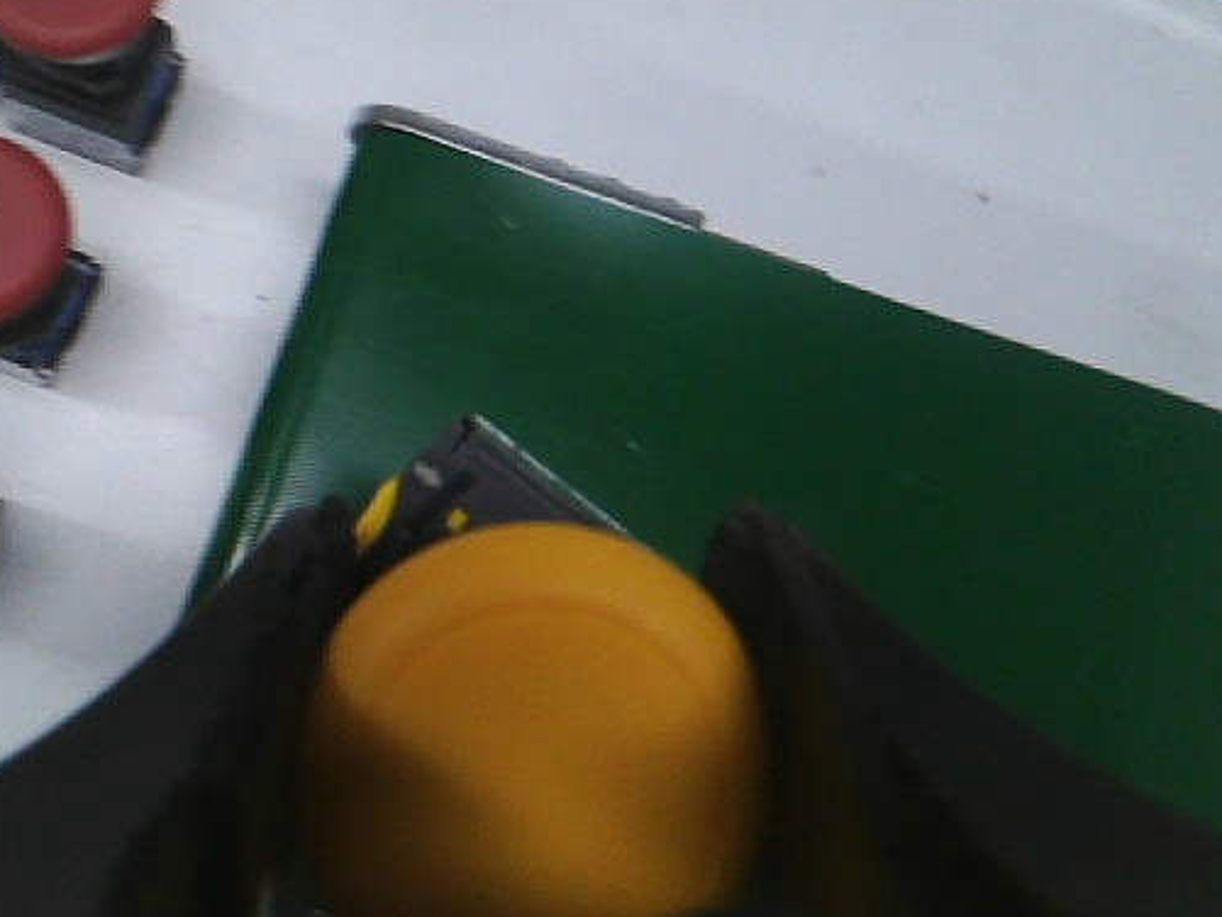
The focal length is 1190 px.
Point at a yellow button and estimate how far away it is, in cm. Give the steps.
Position in the image: (537, 749)
Edge pixels: (308, 741), (762, 741)
Size in pixels = 762 - 308 = 454 px
True size ≈ 3.8 cm
Depth = focal length * true size / size in pixels = 1190 * 3.8 / 454 = 10.0 cm
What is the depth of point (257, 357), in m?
0.31
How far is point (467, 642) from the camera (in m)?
0.10
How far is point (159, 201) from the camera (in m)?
0.31
